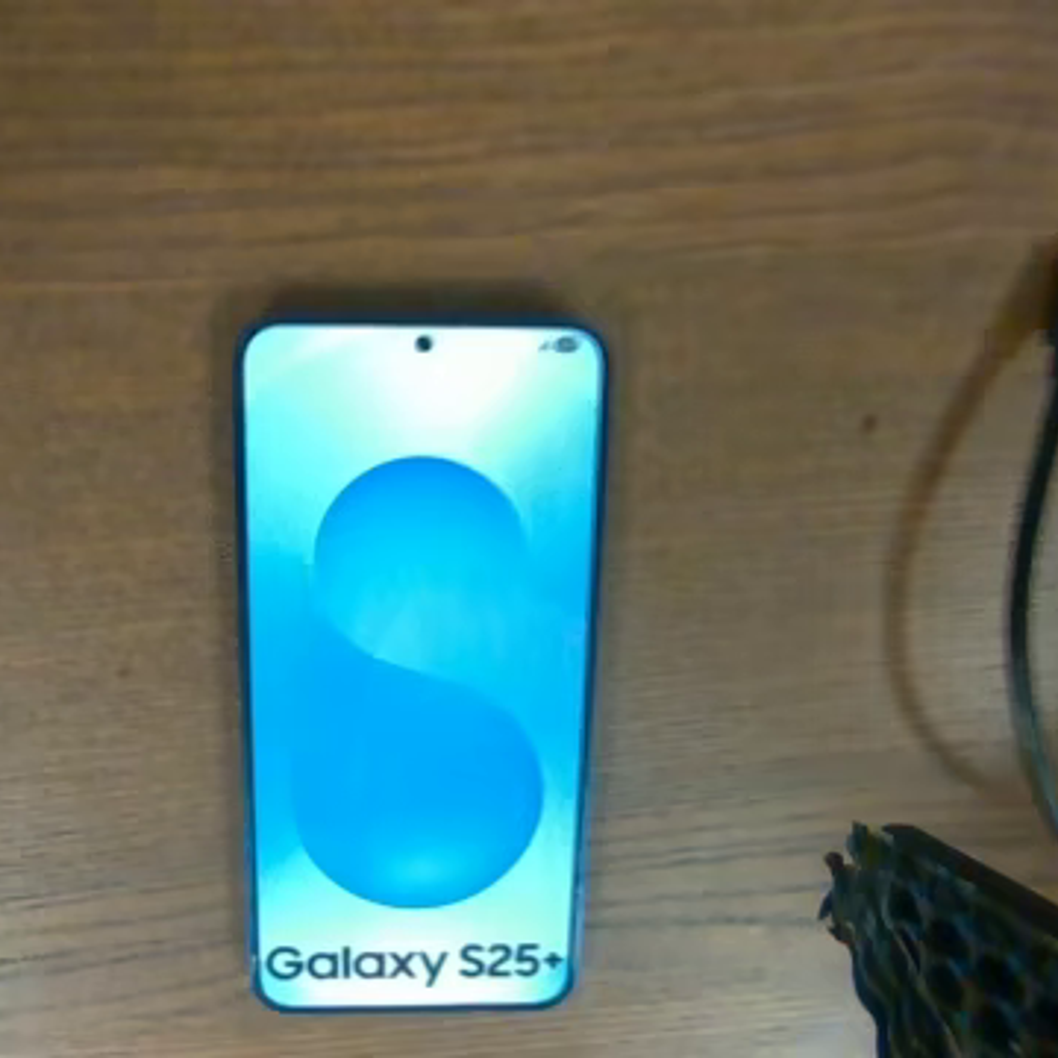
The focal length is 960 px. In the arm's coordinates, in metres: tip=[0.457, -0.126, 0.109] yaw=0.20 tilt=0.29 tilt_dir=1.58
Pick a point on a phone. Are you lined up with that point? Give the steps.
Phone: at (415, 424)
Where the gripper would land: (389, 602)
Offset right in the image ≈ 0.005 m
Offset up in the image ≈ 0.038 m
Image right, in the arm's axes = (cos(yaw), sin(yaw)) = (cos(0.20), sin(0.20)) = (0.980, 0.199)
Image up, in the arm's axes = (-sin(yaw), cos(yaw)) = (-0.199, 0.980)
Move = offset right × image right + offset up × image up = 0.005 × (0.980, 0.199) + 0.038 × (-0.199, 0.980) = (-0.003, 0.038) m
Goal = tip + move = (0.457, -0.126) + (-0.003, 0.038) = (0.454, -0.088) m
Distance to move = √((-0.003)² + 0.038²) = 0.038 m
Lined up (within 0.02 m)? 0.038 ≥ 0.02, so no
